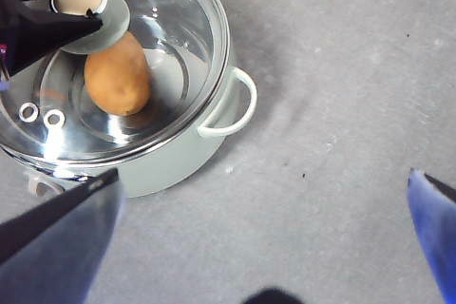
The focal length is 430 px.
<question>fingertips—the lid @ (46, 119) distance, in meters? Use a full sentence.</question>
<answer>The gap from the gripper tips to the lid @ (46, 119) is around 0.356m.</answer>
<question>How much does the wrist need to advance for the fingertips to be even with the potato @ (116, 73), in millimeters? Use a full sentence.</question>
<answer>The potato @ (116, 73) lies ahead of the gripper tips, along the gripper axis, by 287mm.</answer>
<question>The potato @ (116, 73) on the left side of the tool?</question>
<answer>Yes.</answer>
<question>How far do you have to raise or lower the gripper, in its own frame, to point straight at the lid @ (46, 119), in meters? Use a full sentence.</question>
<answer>The gripper's vertical error to the lid @ (46, 119), expressed in its own frame, is 0.100m down.</answer>
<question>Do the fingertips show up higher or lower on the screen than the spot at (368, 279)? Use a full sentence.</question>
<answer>In the photo, the fingertips appear higher than the spot at (368, 279).</answer>
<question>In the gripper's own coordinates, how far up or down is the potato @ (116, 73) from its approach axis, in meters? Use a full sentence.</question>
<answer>In the tool frame, the vertical correction needed to align with the potato @ (116, 73) is 0.059m down.</answer>
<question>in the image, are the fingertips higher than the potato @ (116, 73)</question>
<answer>No.</answer>
